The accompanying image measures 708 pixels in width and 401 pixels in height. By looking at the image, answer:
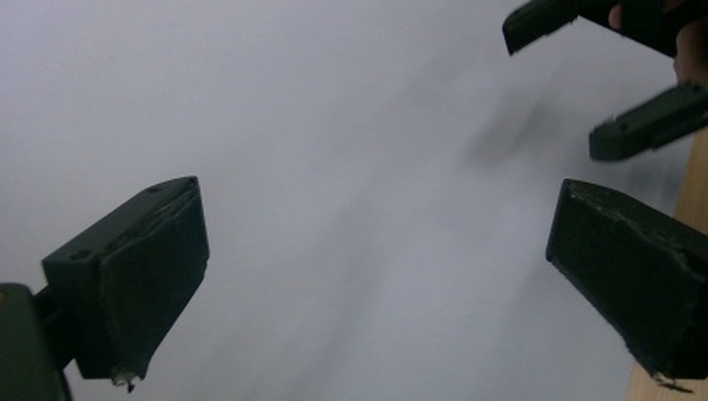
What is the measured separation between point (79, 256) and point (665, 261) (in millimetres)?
98

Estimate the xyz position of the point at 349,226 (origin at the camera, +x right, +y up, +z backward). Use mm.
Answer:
(-3, -15, -208)

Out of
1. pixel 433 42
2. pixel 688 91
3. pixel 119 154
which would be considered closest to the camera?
pixel 688 91

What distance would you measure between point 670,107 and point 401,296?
0.14 metres

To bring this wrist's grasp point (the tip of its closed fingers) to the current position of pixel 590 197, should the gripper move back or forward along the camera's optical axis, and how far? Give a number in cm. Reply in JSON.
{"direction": "back", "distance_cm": 3.1}

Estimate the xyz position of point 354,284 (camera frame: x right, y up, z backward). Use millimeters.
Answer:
(0, -44, -190)

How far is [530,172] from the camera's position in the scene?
0.811 feet

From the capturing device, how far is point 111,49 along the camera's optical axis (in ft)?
0.86

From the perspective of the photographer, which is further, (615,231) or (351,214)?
(351,214)

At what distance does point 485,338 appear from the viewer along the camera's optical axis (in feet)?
0.60

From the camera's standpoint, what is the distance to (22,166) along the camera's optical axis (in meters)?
0.20

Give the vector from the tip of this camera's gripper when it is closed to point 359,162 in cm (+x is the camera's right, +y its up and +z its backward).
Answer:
(-0.1, 2.0, -12.7)

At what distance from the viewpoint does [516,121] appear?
0.27 m

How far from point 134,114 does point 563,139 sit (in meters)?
0.30

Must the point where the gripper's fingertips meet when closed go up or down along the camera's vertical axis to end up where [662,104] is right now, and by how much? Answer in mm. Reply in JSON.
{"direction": "up", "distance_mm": 34}

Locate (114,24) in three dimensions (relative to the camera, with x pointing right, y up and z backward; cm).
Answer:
(-18.5, 13.7, -27.8)

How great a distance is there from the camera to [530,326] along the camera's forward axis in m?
0.19

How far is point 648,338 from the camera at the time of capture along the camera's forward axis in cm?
6.3

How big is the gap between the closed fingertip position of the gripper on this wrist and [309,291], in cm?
9.7

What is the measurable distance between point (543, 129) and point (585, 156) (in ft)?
0.11

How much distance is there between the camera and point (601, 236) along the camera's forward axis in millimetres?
73

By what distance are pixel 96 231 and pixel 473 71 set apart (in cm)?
29.8

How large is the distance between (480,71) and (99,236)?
30.3 centimetres

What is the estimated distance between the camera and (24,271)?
0.17 metres

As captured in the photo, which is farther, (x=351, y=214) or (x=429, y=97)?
(x=429, y=97)

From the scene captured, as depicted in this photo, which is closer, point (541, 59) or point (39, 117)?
point (39, 117)

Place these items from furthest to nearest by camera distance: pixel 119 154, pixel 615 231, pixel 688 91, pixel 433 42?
pixel 433 42 → pixel 119 154 → pixel 688 91 → pixel 615 231
